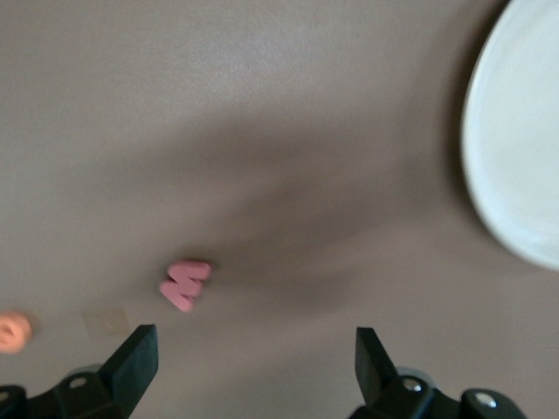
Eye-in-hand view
**Where along the depth axis is the point at (225, 203), counting from the camera? Reply in plain English.**
The point at (225, 203) lies at roughly 21.6 centimetres from the camera.

**Check whether the camera can see a beige plate.**
Yes

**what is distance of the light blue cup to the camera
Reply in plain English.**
I don't see the light blue cup anywhere in the frame.

